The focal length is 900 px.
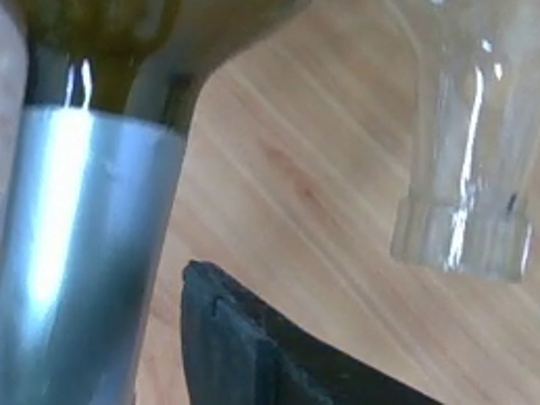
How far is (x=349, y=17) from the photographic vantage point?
1.003ft

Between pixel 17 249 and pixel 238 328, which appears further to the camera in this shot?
pixel 17 249

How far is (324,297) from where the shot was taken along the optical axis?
305mm

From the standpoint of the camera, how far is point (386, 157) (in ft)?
1.003

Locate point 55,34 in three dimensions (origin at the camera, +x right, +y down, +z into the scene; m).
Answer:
(-0.033, -0.027, 0.138)

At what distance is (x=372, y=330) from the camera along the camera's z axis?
12.02 inches

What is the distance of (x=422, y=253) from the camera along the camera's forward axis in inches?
9.10

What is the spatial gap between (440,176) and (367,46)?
0.087 metres

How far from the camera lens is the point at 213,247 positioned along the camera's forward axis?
0.305 meters

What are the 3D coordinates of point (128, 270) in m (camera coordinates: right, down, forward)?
(-0.023, 0.011, 0.144)

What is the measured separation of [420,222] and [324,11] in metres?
0.101

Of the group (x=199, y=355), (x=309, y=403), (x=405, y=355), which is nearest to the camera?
(x=309, y=403)

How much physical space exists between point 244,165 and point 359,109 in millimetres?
40

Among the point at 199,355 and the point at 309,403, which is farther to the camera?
the point at 199,355

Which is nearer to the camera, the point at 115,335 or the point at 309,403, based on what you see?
the point at 309,403

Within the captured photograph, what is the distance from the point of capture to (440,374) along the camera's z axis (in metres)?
0.305

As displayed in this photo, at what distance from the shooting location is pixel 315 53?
0.306 m

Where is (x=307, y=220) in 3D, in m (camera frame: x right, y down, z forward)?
(0.011, 0.006, 0.305)

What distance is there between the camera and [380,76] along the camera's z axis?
0.306 metres

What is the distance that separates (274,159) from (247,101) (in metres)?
0.021

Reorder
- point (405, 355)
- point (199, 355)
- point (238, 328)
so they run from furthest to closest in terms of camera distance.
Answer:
1. point (405, 355)
2. point (199, 355)
3. point (238, 328)

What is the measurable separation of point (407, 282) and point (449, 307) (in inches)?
0.56
